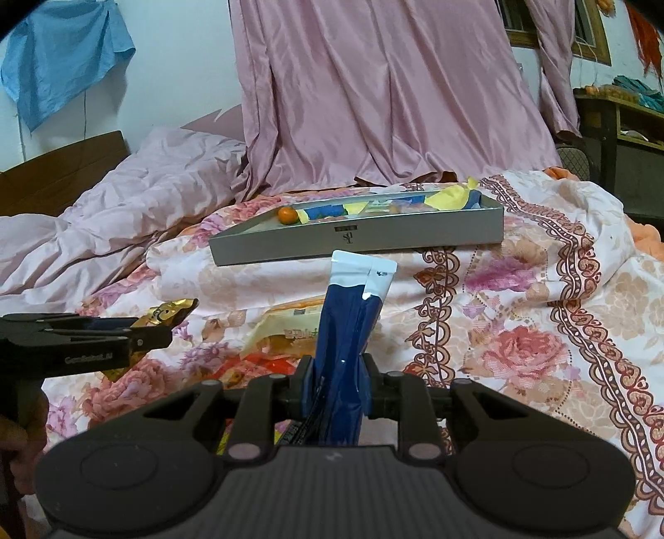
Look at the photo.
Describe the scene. A bed with a floral sheet holds a shallow grey tray and some colourful packets. A black gripper in front holds a blue and white packet, and another black gripper at the left holds a gold one. Behind the bed are a shiny pinkish curtain and a light blue cloth hanging on the wall.
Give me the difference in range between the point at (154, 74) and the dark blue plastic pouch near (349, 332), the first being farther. 103.2 centimeters
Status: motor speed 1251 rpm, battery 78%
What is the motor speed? 1251 rpm
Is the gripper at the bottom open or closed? Closed on an item
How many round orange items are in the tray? There is one.
